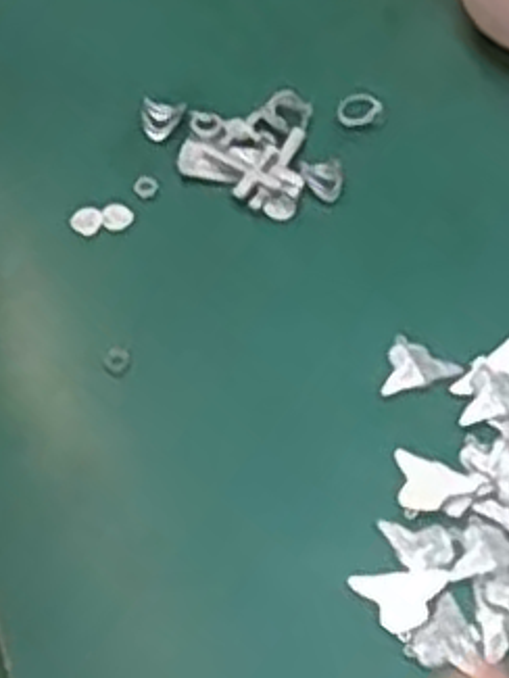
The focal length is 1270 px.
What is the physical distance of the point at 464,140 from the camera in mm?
634

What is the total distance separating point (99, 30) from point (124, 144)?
0.285 ft

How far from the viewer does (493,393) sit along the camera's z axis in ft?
1.774

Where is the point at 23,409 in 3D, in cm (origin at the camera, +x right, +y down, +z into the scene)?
(-10.7, 3.3, 58.7)

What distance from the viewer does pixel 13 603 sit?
587mm

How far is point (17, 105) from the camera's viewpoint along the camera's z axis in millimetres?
639

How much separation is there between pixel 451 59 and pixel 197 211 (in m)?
0.166

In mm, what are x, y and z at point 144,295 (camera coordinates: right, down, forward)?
(-51, -20, 586)

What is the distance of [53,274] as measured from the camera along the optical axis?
0.594 metres

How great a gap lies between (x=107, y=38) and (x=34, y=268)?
0.472 ft

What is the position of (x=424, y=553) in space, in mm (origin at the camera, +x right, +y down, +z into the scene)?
(65, 83, 497)

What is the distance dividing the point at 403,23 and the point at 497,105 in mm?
72

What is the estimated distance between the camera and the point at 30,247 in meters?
0.599

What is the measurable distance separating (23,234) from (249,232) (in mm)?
107

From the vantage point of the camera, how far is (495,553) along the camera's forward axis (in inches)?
19.51

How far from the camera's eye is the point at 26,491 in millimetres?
584

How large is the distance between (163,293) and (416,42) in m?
0.204

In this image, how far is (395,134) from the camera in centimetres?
63.5
